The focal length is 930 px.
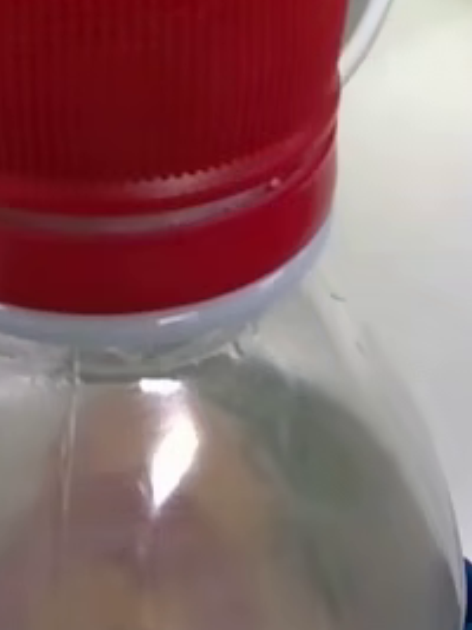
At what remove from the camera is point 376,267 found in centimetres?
48.5

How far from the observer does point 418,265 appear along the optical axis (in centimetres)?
48.8

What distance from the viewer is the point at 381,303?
1.575 ft

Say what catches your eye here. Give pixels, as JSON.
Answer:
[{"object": "red screw cap", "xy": [107, 53]}]

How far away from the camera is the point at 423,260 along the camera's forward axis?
0.489m

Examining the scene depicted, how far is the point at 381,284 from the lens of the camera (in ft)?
1.583

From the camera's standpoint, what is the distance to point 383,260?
1.596 feet

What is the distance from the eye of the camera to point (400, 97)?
51.3cm
